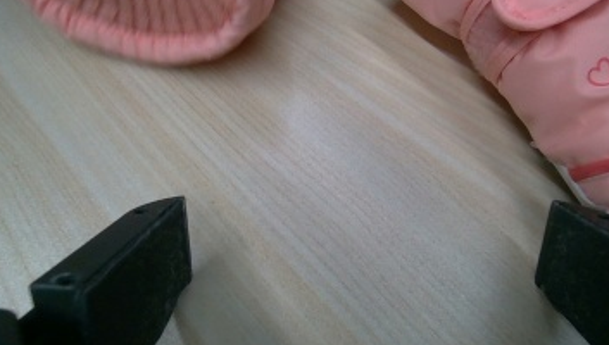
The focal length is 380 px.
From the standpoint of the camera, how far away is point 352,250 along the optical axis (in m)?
0.100

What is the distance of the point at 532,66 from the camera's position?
0.314 ft

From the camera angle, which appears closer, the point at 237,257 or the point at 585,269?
the point at 585,269

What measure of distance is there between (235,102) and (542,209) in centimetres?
10.0

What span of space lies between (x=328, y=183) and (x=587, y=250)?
6.4cm

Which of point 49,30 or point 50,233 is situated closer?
point 50,233

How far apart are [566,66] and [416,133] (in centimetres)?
4.3

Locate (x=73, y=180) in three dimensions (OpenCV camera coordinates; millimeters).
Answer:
(-69, 2, 115)

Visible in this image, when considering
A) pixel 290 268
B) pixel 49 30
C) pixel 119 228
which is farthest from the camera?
pixel 49 30

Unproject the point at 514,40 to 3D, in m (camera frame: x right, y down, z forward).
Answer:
(0.056, -0.035, 0.098)

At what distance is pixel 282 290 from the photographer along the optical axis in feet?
0.314

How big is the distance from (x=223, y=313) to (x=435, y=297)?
54mm

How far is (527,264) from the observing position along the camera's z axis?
96mm

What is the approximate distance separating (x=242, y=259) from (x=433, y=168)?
62 mm

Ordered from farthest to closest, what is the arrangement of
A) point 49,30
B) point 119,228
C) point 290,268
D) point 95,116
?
point 49,30 → point 95,116 → point 290,268 → point 119,228

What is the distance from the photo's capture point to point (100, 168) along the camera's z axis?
4.60 inches

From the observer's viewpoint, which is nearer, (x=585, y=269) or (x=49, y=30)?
(x=585, y=269)

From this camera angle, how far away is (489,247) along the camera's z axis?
98mm

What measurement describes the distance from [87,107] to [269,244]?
79mm

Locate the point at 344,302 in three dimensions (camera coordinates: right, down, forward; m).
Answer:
(0.010, 0.033, 0.093)

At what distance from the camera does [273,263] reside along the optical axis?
0.100 metres

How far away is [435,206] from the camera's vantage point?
105 mm

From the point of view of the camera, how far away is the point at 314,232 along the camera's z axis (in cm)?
10.3
